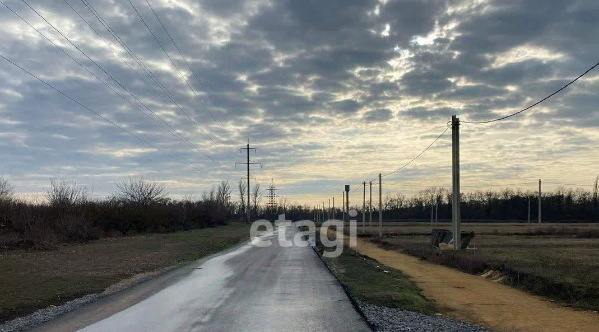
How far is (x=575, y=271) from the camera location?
1896 centimetres

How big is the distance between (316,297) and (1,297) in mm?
7751

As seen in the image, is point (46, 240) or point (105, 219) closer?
point (46, 240)

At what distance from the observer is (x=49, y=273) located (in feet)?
57.6

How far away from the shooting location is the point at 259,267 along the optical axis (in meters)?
19.7

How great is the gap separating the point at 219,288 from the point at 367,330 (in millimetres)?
6353

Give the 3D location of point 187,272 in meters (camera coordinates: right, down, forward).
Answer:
(-4.06, 3.90, 18.12)

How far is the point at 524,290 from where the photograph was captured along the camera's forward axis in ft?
58.4

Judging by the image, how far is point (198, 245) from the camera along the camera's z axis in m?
34.5

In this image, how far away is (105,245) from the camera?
3345cm

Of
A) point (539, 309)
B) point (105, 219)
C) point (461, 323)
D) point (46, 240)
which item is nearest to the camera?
point (461, 323)

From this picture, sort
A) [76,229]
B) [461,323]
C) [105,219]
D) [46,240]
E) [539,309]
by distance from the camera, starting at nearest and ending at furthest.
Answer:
[461,323] < [539,309] < [46,240] < [76,229] < [105,219]

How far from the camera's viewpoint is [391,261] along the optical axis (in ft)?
100.0

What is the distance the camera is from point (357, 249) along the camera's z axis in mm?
39150

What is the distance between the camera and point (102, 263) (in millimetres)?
21426

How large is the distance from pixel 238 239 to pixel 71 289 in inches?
1247

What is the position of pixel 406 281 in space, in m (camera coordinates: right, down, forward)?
(4.21, 4.54, 19.47)

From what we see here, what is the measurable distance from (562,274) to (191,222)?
56.5 meters

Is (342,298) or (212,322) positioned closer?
(212,322)

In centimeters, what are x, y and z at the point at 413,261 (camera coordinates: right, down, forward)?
(706, 589, 3060)

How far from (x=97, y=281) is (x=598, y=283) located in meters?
15.9

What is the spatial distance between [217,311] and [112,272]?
9.18 meters

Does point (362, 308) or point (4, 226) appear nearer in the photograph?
point (362, 308)
